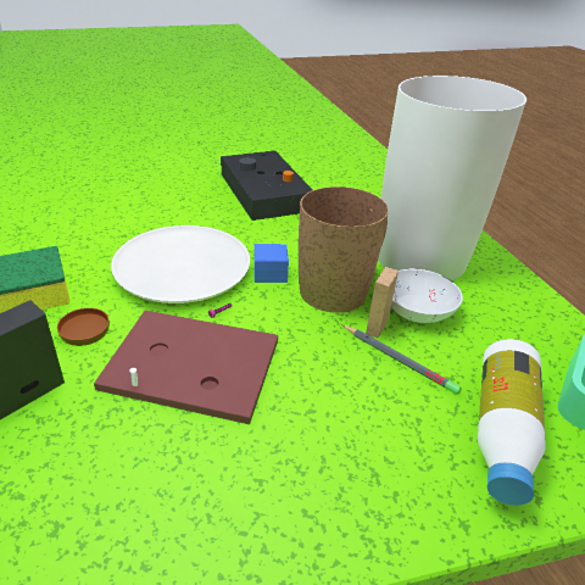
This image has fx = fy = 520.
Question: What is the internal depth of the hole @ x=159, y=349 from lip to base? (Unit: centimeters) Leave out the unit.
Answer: 0.3

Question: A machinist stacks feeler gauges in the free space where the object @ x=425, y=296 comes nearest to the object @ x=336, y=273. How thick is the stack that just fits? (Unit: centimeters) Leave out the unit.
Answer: 1.3

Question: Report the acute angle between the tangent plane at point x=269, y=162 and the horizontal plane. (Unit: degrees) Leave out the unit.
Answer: 0

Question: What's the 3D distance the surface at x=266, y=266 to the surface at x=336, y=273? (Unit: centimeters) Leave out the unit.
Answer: 9.7

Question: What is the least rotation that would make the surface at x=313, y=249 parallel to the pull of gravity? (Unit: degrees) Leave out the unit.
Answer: 1

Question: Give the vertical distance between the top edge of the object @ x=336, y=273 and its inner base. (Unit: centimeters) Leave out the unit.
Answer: 10.7

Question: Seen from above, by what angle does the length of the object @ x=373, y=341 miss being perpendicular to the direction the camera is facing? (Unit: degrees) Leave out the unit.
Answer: 41

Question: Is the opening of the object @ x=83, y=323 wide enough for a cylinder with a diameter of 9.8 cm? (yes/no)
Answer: No.

